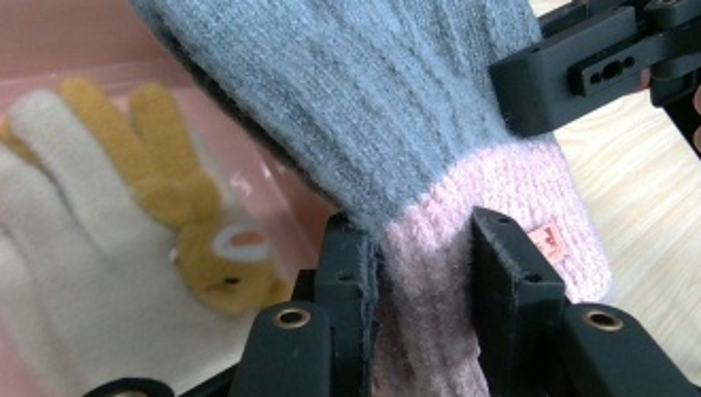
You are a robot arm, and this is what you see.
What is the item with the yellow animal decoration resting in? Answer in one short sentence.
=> It is resting in a pink container.
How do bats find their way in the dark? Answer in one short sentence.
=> Many bats use echolocation, making calls and listening for the echoes.
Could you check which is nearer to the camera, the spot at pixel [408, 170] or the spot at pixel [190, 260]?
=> spot at pixel [408, 170]
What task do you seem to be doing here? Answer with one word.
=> Sorting
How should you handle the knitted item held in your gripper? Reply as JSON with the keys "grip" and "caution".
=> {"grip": "gentle but firm", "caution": "avoid snagging or stretching the knit"}
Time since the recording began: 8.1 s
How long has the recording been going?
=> 8.1 seconds
